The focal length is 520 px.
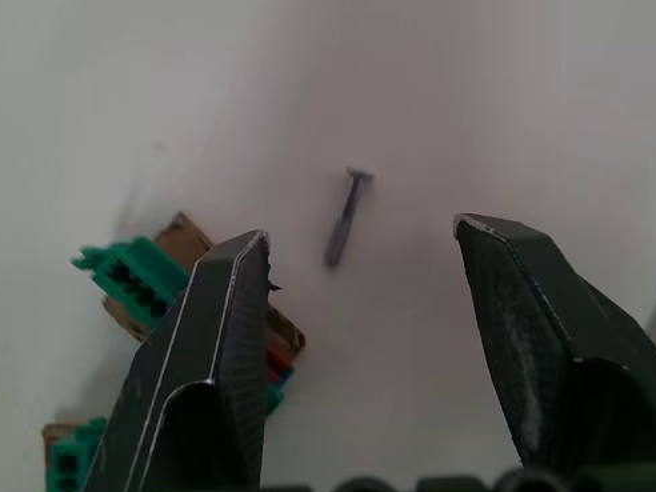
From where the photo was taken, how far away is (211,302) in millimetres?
77

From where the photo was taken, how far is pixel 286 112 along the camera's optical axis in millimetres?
108

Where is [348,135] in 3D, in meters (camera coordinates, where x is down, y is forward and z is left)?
(-0.023, 0.107, -0.004)

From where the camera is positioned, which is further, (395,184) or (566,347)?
(395,184)

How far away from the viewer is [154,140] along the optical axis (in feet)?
0.368

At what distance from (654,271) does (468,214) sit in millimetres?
36

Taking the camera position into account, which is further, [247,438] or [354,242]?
[354,242]

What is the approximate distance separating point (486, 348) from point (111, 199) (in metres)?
0.083

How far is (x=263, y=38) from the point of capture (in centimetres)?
11.0

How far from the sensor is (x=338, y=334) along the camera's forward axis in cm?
10.3

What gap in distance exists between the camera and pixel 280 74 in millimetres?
109

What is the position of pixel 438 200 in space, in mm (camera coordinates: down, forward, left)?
(-9, 101, -21)

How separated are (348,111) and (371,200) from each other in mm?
19

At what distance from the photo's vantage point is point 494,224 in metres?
0.099

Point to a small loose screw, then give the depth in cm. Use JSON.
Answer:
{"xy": [348, 215], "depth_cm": 10.5}

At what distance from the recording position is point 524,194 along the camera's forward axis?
0.098m
